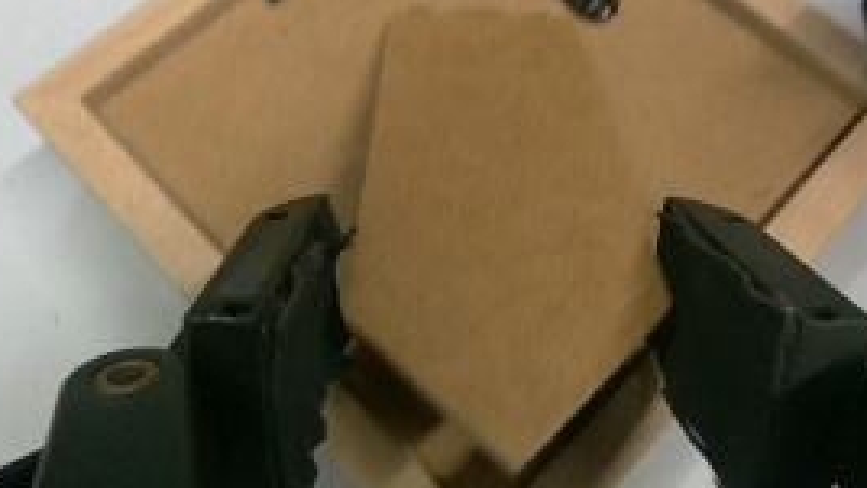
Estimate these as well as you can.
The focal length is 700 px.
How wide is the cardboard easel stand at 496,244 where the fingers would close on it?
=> I'd say 4.0 cm.
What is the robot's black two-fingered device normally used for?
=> Gripping and holding objects
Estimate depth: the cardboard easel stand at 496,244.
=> Looks like 9.2 cm.
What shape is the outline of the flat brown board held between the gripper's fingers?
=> A pentagon-like shape
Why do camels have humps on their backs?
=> Their humps store fat that they can use for energy when food is scarce.
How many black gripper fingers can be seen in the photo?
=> Two
